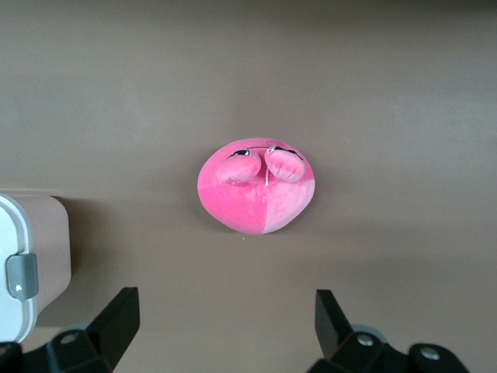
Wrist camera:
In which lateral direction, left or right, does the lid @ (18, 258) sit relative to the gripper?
From what I can see, left.
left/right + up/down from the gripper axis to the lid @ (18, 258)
It's 0.309 metres to the left and 0.067 metres down.
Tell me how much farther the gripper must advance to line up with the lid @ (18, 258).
Roughly 0.246 metres ahead of the tips.
